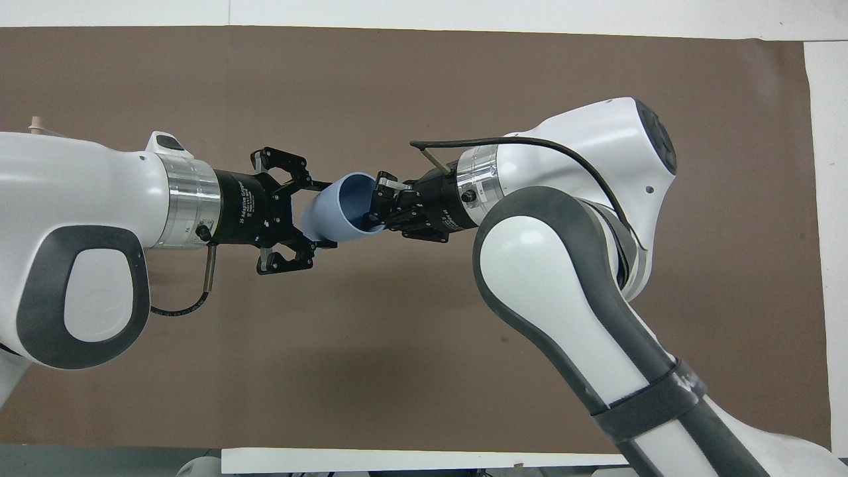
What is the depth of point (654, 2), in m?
0.896
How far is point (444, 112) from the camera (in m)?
0.877
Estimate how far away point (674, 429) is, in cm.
26.4
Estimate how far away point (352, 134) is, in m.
0.876
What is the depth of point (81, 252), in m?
0.323
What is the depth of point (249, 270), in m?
0.843
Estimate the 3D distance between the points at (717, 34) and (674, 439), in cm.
91.9
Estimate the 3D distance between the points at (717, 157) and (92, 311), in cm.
100.1
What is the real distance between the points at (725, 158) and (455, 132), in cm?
52.5
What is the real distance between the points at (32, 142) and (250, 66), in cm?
62.2
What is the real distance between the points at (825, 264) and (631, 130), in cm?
79.2
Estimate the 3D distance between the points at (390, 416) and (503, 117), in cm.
60.2
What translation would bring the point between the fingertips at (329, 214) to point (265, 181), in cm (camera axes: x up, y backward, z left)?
3.2, 8.6, 5.3
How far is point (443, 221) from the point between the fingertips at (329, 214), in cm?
17.5
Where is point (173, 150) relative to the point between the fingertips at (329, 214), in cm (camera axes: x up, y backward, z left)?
5.5, 14.9, 11.8
